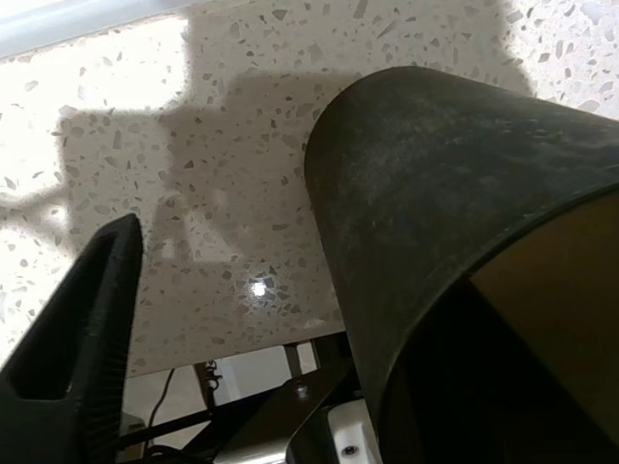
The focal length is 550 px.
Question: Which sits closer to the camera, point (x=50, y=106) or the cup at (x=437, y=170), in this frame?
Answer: the cup at (x=437, y=170)

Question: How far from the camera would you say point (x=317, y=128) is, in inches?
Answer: 7.2 in

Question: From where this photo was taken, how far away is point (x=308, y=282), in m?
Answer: 0.216 m

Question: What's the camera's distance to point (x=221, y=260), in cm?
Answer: 20.6 cm

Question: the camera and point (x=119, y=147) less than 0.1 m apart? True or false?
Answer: false

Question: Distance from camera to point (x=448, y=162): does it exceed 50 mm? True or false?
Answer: true

